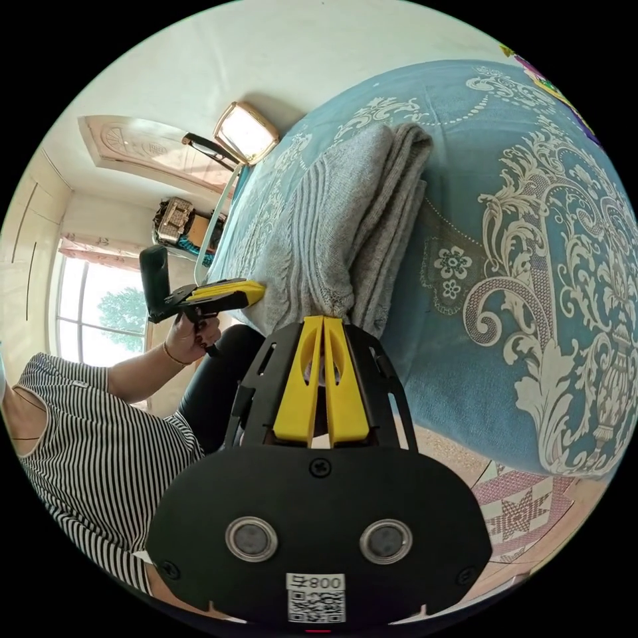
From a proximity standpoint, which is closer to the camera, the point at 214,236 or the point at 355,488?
the point at 355,488

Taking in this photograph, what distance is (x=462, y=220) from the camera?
148 mm

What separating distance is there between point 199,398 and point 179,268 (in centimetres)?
286.2

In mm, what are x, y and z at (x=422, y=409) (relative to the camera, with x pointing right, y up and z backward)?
(98, -82, -152)

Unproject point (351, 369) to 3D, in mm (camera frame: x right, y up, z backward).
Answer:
(14, -21, -84)

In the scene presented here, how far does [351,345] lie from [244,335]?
42.6 cm

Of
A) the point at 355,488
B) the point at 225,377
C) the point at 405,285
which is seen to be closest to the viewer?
the point at 355,488

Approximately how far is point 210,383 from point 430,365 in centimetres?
47.7

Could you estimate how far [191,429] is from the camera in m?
0.374

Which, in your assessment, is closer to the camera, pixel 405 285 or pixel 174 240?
pixel 405 285

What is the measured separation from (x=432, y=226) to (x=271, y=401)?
0.230m

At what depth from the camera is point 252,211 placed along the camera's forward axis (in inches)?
25.17

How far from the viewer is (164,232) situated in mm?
1529

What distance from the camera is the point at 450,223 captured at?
0.516 ft

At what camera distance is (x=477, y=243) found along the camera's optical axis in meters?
0.136

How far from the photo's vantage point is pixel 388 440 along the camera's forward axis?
5.6cm

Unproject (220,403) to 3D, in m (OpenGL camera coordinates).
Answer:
(-0.255, -0.202, -0.411)

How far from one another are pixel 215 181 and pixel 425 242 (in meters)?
2.119

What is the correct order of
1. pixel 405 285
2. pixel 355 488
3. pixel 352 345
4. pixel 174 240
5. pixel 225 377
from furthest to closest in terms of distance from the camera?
pixel 174 240, pixel 225 377, pixel 405 285, pixel 352 345, pixel 355 488

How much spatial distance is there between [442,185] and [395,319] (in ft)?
0.608

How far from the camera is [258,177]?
0.717 meters

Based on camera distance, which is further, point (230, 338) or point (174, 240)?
point (174, 240)

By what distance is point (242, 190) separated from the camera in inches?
34.34
